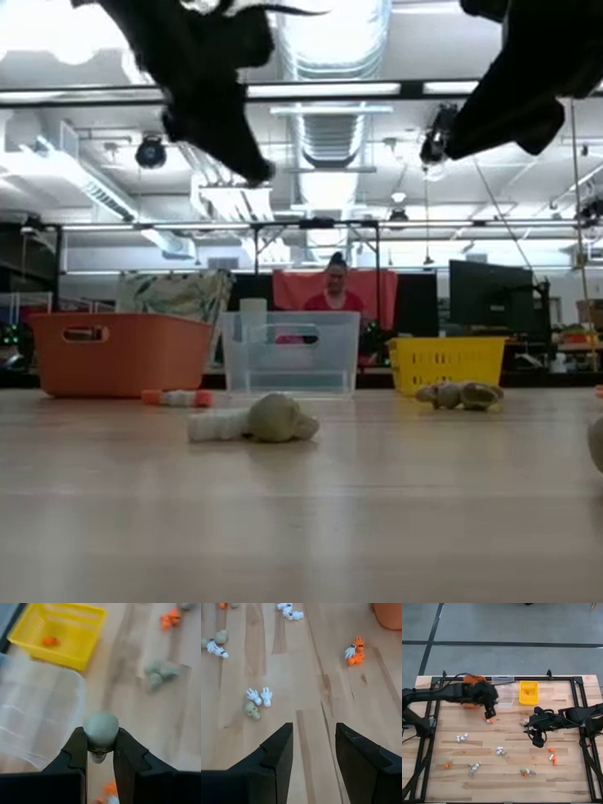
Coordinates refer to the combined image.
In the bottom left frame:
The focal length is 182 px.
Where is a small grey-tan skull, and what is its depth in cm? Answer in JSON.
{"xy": [100, 728], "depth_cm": 9.9}
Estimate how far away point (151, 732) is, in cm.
29.6
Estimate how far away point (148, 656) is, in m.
0.342
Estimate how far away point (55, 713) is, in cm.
32.6
